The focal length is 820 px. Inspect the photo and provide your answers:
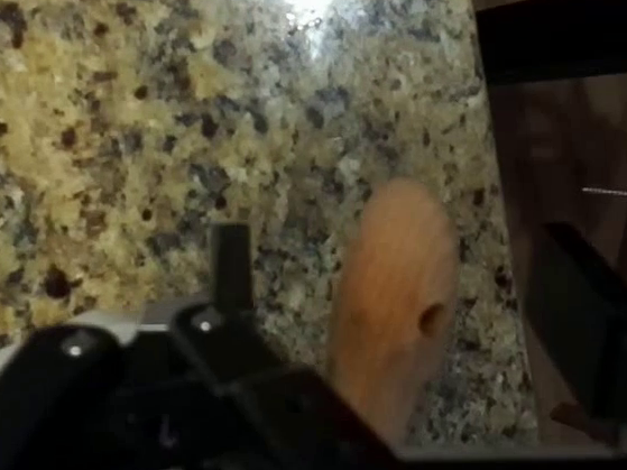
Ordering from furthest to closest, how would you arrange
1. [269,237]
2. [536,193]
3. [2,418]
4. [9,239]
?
[536,193]
[269,237]
[9,239]
[2,418]

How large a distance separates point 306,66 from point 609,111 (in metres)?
1.416

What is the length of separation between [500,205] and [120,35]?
17.3 cm

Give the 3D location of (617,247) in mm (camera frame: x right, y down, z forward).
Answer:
(579, 22, 1631)

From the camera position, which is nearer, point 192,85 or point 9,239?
point 9,239

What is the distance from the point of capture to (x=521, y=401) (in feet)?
1.192

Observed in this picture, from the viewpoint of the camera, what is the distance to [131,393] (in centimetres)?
11.4

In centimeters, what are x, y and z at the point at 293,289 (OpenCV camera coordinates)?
(-0.8, 2.0, 30.3)

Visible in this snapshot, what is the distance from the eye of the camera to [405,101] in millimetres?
320

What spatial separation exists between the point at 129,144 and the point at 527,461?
0.197 metres

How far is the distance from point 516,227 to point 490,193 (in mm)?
1192

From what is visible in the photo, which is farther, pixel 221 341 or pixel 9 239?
pixel 9 239

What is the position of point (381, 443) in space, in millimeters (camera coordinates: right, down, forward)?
(7, 23, 93)

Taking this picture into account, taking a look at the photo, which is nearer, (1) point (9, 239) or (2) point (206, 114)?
(1) point (9, 239)

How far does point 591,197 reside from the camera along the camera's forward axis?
5.195 ft

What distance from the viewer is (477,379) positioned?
0.350 meters

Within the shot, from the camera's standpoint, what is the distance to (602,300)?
139mm

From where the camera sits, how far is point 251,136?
0.289 m

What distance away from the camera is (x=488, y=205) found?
1.131 ft

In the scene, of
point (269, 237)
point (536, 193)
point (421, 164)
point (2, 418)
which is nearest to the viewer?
point (2, 418)

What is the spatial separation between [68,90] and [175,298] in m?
0.079

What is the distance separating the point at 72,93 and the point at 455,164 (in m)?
0.156

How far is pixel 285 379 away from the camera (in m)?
0.102
